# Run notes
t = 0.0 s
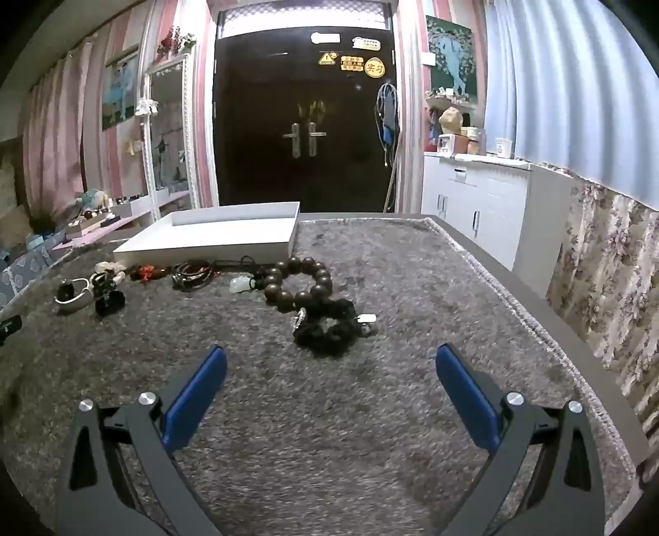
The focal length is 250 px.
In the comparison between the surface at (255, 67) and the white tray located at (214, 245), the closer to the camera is the white tray located at (214, 245).
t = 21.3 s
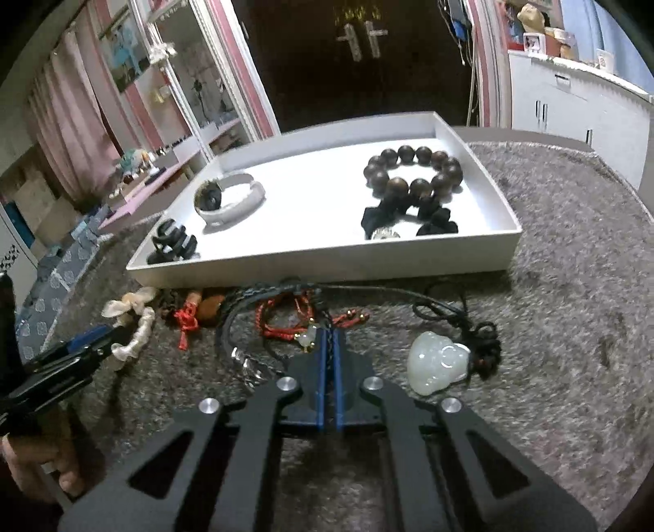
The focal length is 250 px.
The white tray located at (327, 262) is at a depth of 14.4 cm.
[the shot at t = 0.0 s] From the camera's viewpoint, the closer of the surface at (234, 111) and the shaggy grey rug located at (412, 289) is the shaggy grey rug located at (412, 289).
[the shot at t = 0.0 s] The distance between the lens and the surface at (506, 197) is 77.6 cm.
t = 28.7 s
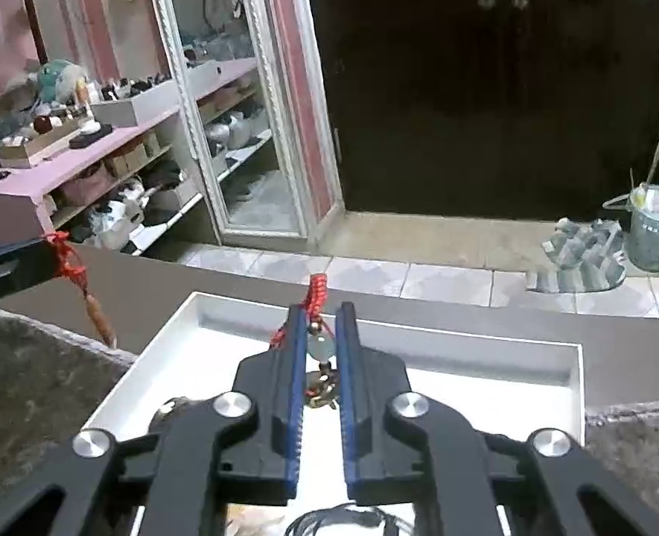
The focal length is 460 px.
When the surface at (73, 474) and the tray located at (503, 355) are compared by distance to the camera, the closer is the surface at (73, 474).
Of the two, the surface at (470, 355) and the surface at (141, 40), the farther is the surface at (141, 40).
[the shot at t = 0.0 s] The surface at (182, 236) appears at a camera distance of 46.8 cm.
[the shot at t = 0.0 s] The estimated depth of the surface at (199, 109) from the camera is 135.6 cm.
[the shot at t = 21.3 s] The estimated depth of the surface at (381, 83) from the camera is 126.8 cm.
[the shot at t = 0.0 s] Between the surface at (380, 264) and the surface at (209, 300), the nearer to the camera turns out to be the surface at (209, 300).
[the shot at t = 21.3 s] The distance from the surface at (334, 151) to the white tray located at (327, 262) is 21.9 cm.
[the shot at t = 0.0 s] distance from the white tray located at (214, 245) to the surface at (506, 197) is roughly 98.3 cm
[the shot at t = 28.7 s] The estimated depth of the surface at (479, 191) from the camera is 177.6 cm.
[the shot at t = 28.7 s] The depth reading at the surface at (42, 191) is 108.2 cm.
